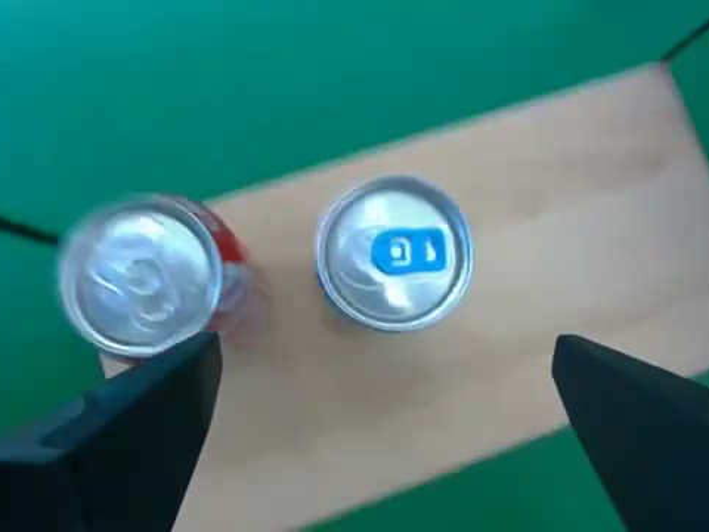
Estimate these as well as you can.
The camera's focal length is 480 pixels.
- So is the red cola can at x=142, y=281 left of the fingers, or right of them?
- Left.
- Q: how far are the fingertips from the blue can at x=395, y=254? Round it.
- Approx. 5 centimetres.
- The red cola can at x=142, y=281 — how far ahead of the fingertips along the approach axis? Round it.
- Approx. 5 centimetres.
